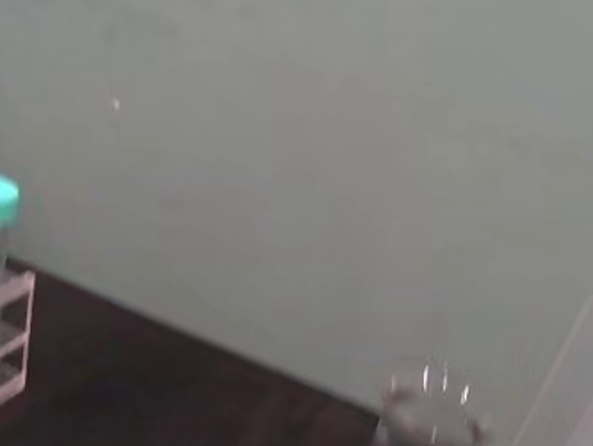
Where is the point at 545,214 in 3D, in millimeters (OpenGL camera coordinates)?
(228, 6, -651)

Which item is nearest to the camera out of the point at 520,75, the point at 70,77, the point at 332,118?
the point at 520,75

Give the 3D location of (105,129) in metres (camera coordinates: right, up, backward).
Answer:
(-0.210, 0.102, -0.779)

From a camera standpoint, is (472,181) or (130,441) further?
(472,181)

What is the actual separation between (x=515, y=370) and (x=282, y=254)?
0.27 m

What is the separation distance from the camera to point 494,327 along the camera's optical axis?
70.0 centimetres

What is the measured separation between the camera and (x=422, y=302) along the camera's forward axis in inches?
28.27

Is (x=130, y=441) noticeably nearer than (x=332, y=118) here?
Yes

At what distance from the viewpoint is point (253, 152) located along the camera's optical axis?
731 millimetres

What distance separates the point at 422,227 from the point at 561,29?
0.21 metres

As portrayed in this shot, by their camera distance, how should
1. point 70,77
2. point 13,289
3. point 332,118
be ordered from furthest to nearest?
point 70,77
point 332,118
point 13,289

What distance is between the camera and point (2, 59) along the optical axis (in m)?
0.79

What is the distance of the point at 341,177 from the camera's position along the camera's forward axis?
0.71 metres

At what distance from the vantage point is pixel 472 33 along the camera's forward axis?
627 mm

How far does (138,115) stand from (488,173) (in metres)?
0.37

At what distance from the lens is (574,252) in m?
0.65

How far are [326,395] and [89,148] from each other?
1.502 feet

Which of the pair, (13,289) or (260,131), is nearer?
(13,289)

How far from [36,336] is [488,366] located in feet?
1.51

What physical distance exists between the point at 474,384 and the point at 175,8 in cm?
49.0

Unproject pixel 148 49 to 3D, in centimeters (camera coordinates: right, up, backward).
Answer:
(-15.3, 17.8, -73.5)

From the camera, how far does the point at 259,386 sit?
0.46 m

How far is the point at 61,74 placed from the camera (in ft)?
2.55
